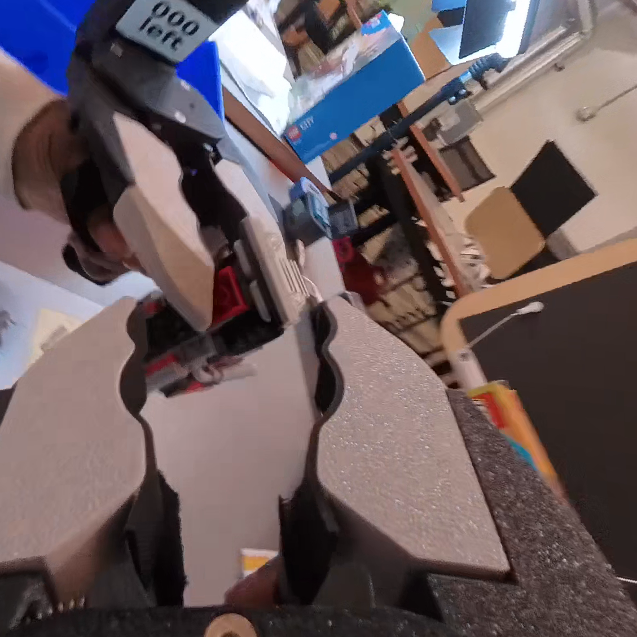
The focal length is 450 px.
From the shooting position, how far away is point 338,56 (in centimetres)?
87.6

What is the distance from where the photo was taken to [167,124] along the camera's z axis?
0.638 feet

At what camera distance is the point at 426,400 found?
95 millimetres

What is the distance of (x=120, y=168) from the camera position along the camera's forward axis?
0.496 feet

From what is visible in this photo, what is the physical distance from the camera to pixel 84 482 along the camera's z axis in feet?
0.217

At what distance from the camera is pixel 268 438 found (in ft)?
1.387
